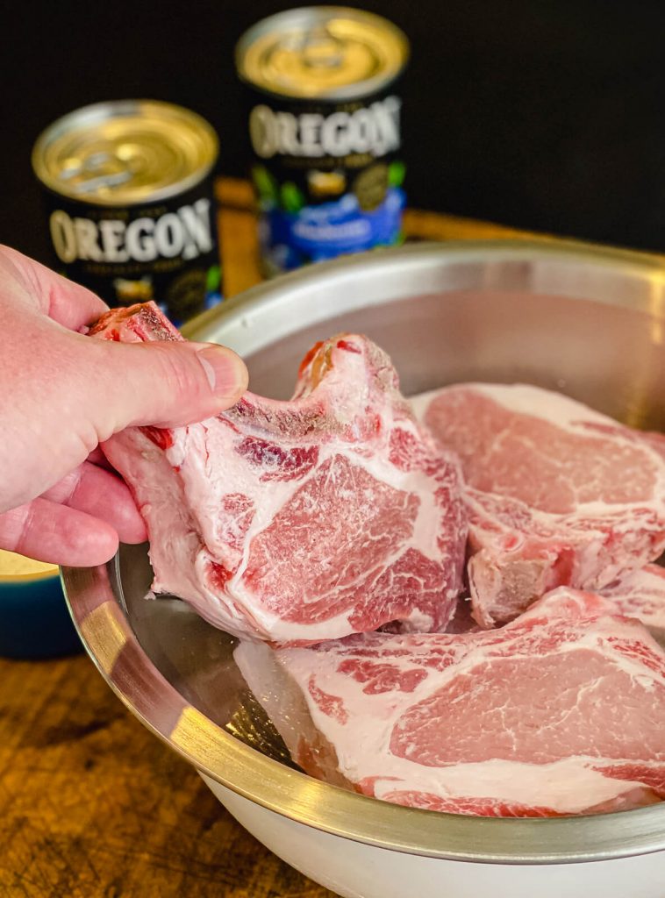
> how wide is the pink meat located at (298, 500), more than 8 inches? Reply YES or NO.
NO
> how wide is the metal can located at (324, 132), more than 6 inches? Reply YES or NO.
NO
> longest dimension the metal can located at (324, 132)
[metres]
Probably 0.110 metres.
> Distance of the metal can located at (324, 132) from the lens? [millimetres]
It's roughly 641 millimetres from the lens.
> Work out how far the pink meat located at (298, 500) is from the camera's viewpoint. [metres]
The pink meat located at (298, 500) sits about 0.510 metres away.
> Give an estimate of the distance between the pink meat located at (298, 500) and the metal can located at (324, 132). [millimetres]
Around 199 millimetres.
